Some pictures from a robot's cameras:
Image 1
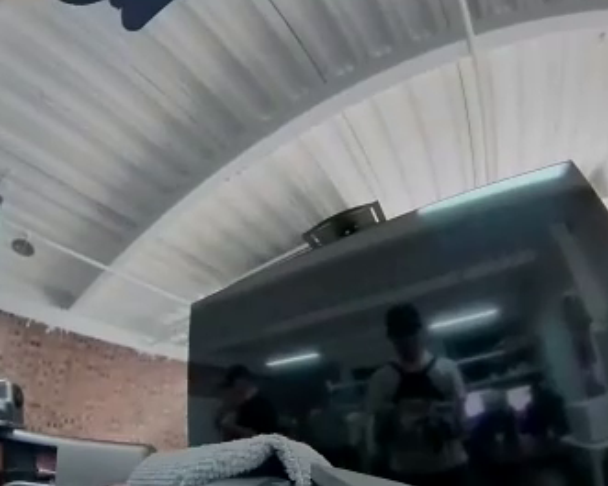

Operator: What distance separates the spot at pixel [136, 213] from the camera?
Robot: Approximately 2.23 m
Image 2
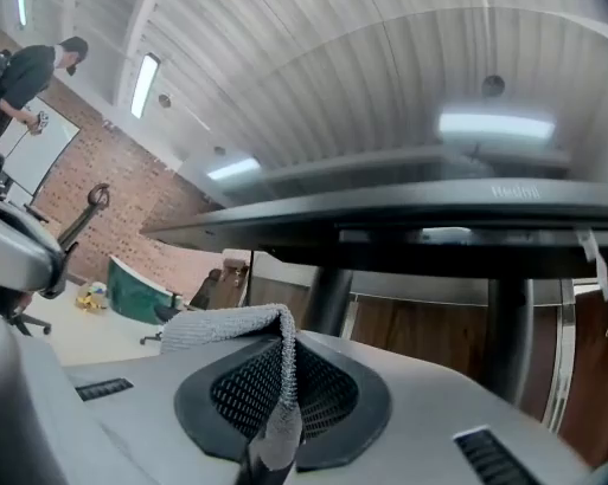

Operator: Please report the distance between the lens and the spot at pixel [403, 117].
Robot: Approximately 1.66 m
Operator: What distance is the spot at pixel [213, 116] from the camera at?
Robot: Approximately 2.10 m
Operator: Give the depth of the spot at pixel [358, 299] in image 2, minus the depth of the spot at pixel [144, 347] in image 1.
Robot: -3.32 m
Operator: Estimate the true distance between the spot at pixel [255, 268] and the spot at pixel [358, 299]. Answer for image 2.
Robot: Approximately 0.37 m
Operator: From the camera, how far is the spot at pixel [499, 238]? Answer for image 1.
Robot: Approximately 0.57 m
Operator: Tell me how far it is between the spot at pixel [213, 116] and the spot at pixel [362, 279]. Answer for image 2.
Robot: Approximately 2.99 m
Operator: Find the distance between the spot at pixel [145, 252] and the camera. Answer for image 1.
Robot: Approximately 2.62 m
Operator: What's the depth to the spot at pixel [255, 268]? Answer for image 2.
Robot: Approximately 0.60 m
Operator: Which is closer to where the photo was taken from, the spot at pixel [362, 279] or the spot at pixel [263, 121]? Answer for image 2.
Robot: The spot at pixel [362, 279]
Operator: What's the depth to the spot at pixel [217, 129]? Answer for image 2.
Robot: Approximately 2.33 m
